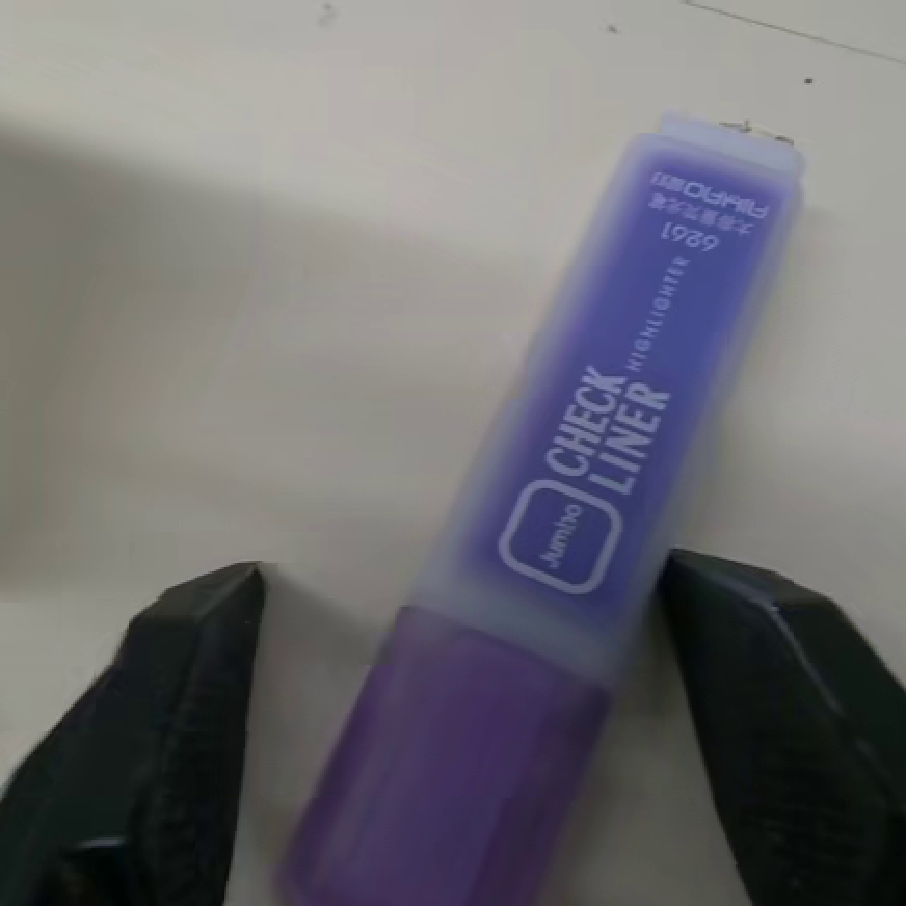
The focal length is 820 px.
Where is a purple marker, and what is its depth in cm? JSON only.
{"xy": [429, 830], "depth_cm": 8.3}
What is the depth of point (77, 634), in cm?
10.1
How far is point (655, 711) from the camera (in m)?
0.10
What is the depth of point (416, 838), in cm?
8.3
